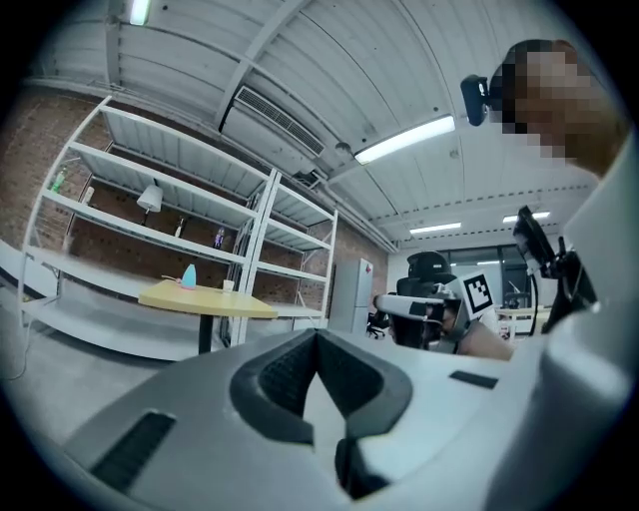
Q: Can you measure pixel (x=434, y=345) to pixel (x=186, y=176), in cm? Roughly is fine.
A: around 224 cm
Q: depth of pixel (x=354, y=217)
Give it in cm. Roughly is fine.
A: around 308 cm
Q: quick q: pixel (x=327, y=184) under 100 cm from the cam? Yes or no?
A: no
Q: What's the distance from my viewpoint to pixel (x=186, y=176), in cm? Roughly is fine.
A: around 126 cm
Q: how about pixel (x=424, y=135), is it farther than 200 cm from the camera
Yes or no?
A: no
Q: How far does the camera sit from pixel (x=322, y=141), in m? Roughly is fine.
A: around 1.83 m
